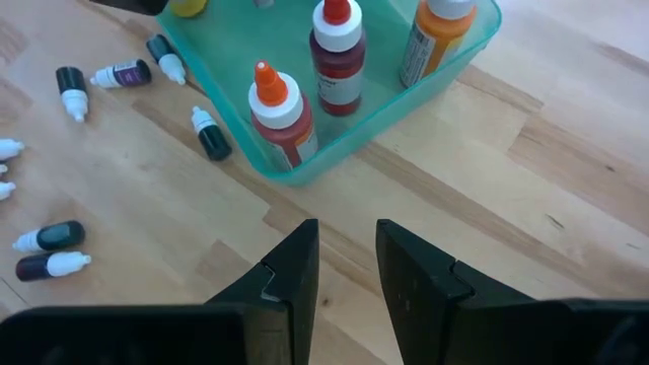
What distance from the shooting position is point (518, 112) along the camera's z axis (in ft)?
0.851

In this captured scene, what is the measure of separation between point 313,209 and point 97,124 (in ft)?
0.663

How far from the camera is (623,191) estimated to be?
0.784 feet

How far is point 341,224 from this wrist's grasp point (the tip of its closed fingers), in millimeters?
139

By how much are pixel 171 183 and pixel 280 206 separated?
0.091m

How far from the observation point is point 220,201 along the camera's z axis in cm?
25.8

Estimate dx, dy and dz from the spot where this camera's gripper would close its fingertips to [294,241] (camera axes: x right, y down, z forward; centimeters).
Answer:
(-1.8, -0.2, -2.1)

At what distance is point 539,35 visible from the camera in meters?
0.273

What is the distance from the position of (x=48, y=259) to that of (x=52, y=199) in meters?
0.056

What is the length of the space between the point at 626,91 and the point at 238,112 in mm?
309

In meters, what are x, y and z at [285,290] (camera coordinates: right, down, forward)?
(-0.007, 0.021, 0.063)

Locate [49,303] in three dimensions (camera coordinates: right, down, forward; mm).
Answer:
(-207, 93, 248)

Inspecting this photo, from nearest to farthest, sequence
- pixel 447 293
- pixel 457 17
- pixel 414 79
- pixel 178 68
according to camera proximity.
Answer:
pixel 447 293 → pixel 457 17 → pixel 414 79 → pixel 178 68

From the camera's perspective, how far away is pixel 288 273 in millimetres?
70

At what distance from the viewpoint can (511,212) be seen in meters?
0.241

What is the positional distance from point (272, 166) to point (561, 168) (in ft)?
0.721

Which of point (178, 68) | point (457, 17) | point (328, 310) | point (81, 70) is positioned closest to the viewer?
point (457, 17)

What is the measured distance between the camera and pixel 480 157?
253 mm

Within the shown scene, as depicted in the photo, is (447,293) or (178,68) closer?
(447,293)

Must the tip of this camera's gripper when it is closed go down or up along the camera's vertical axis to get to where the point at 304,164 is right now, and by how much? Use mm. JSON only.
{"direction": "up", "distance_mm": 29}

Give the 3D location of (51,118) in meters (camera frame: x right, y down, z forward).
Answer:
(-0.238, -0.055, 0.287)

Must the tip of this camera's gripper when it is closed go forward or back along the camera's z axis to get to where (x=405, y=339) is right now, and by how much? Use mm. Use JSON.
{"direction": "back", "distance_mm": 23}

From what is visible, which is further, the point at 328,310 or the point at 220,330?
the point at 328,310

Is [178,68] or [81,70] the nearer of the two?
[178,68]

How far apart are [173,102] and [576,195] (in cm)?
32.7

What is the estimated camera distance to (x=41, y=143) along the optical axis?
0.281 metres

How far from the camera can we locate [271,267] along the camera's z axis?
0.073 m
